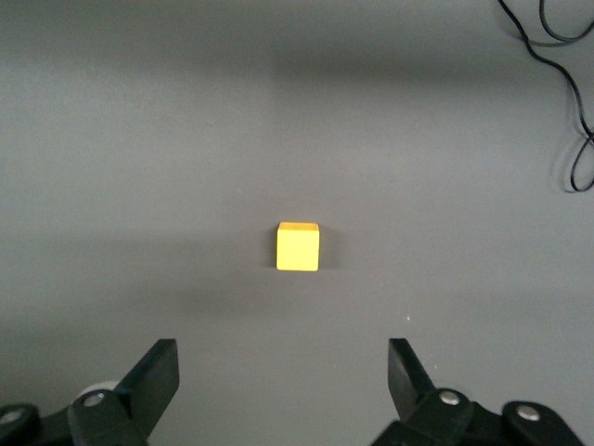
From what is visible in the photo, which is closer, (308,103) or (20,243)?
(308,103)

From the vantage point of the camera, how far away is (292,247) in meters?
0.431

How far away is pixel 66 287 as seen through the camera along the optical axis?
0.495 meters

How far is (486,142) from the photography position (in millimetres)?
459

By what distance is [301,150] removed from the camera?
460 mm

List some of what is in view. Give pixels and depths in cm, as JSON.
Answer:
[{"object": "block", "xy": [297, 247], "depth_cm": 43.2}]

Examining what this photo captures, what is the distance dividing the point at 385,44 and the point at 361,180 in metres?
0.168

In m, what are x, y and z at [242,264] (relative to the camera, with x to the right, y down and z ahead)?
(-0.077, 0.054, 0.488)

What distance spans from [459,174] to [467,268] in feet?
0.423

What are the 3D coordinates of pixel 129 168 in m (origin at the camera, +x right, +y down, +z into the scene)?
(-0.221, -0.072, 0.464)

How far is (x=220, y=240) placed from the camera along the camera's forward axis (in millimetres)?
482

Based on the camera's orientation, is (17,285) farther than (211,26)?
Yes

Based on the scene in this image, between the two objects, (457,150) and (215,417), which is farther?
(215,417)

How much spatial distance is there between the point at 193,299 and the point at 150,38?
339 millimetres

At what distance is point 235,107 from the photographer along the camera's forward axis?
0.450 m

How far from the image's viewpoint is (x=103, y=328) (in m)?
0.506

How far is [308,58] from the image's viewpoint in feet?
1.442

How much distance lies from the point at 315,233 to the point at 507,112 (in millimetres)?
289
